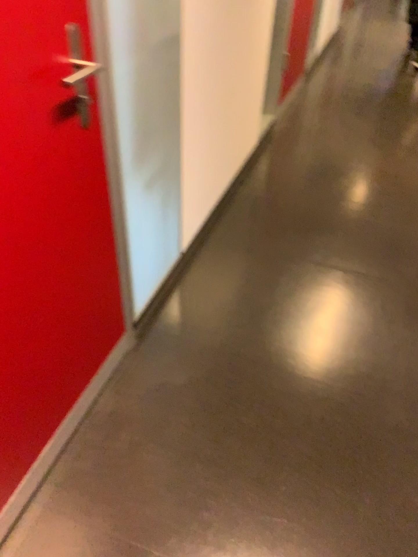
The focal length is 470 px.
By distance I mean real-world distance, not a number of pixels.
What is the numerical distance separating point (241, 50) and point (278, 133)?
1.18 metres

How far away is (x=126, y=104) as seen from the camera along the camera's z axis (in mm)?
1298

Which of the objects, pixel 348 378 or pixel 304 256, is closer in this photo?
pixel 348 378

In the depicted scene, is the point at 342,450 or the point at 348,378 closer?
the point at 342,450

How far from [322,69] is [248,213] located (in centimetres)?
280

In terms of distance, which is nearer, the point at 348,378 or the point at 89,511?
the point at 89,511

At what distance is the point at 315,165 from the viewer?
3016mm

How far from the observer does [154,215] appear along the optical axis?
1735 mm

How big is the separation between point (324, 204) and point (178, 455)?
1.70 metres

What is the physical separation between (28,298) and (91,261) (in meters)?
0.29

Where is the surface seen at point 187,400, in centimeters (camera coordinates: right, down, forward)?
(-7, 45, 163)

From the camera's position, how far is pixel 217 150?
229 centimetres

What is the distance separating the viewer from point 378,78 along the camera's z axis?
14.7 feet

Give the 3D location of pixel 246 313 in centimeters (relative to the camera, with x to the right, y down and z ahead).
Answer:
(16, 17, 197)

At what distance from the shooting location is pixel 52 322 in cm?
123

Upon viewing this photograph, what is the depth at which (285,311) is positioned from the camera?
1.98 metres

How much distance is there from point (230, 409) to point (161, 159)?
36.0 inches

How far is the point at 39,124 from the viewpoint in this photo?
3.21ft

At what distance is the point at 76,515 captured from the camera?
4.34 feet

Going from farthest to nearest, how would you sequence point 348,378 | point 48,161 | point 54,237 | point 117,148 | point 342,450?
point 348,378 > point 342,450 > point 117,148 > point 54,237 > point 48,161

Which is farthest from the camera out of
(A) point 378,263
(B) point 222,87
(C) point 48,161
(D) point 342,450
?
(A) point 378,263

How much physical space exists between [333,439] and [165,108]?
1.24 metres

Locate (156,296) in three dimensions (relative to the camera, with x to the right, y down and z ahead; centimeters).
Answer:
(-22, 10, 197)
